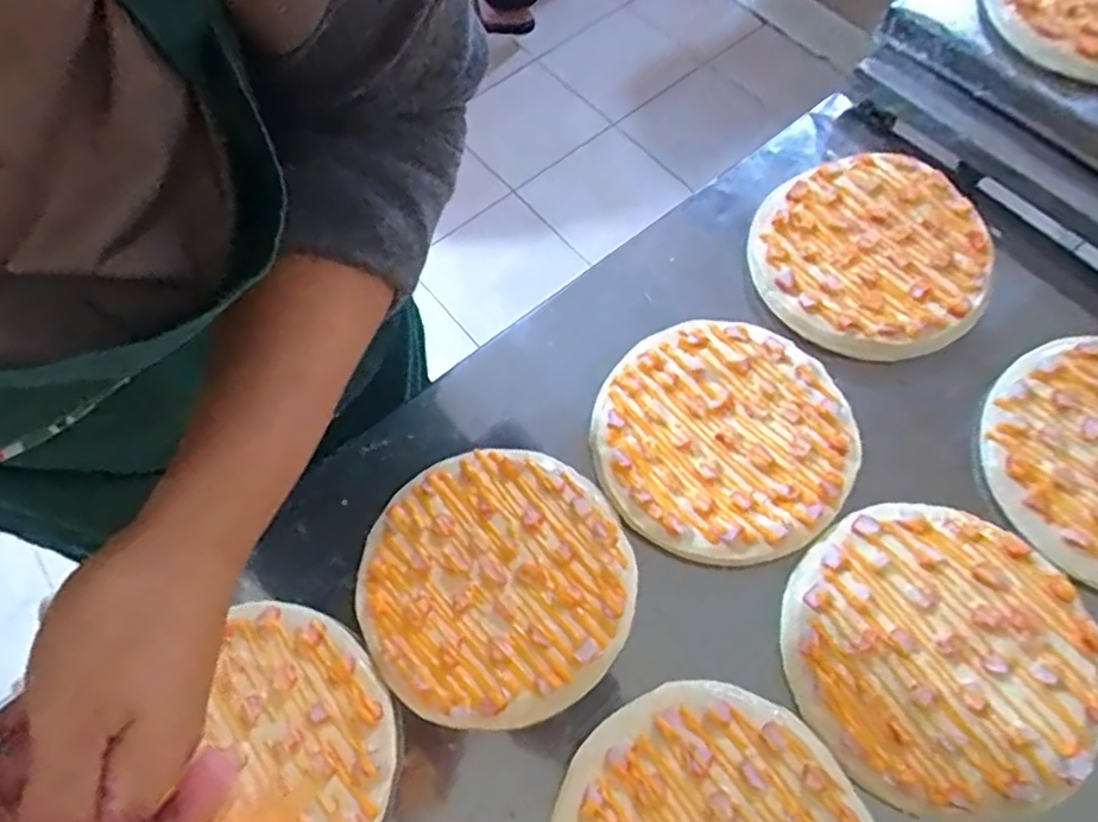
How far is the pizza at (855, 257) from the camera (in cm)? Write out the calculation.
Edges: (747, 257), (994, 257)
Actual span ≈ 21.4 cm
Span in pixels = 994 - 747 = 247 px
Focal length ≈ 700 px
Distance from the camera = focal length * actual span / span in pixels = 700 * 21.4 / 247 = 60.6 cm
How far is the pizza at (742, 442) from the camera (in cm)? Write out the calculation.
Edges: (589, 442), (860, 442)
Actual span ≈ 21.5 cm
Span in pixels = 860 - 589 = 271 px
Distance from the camera = focal length * actual span / span in pixels = 700 * 21.5 / 271 = 55.5 cm
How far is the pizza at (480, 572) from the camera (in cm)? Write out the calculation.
Edges: (356, 588), (638, 588)
Actual span ≈ 20.6 cm
Span in pixels = 638 - 356 = 282 px
Distance from the camera = focal length * actual span / span in pixels = 700 * 20.6 / 282 = 51.1 cm
